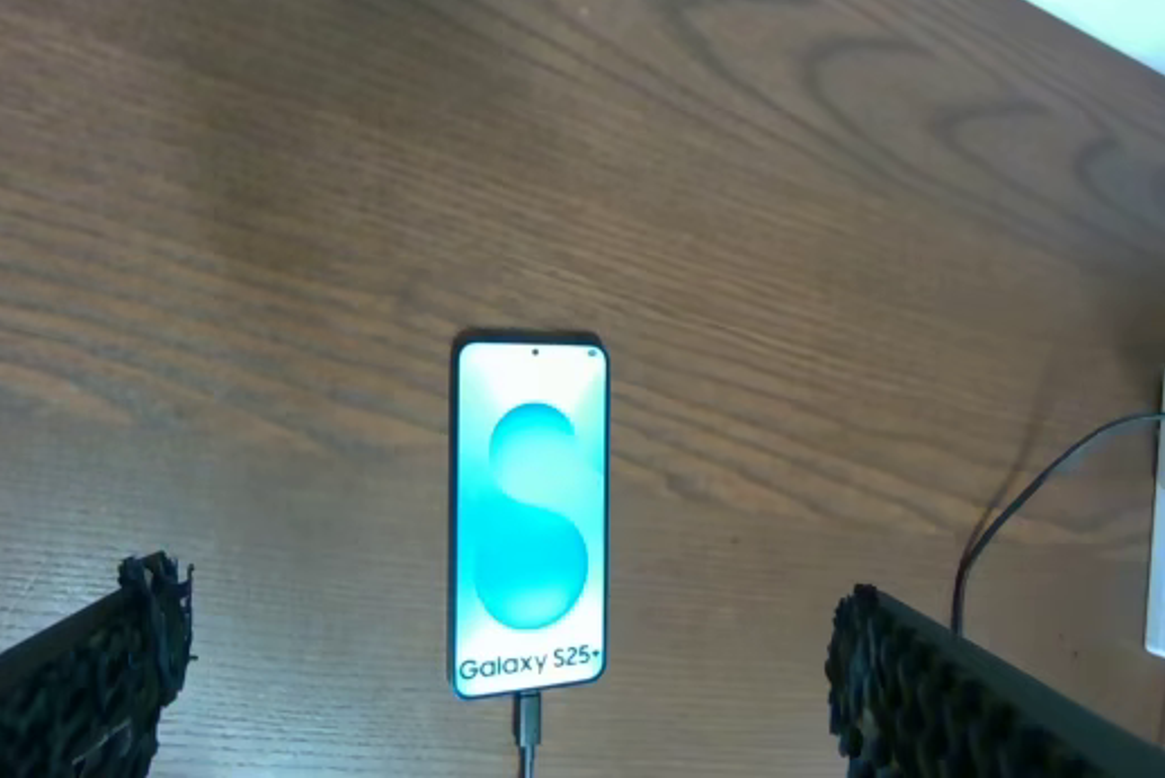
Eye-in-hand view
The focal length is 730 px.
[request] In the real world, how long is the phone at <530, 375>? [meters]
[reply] Roughly 0.160 meters at its longest.
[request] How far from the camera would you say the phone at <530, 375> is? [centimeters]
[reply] 33.2 centimeters from the camera.
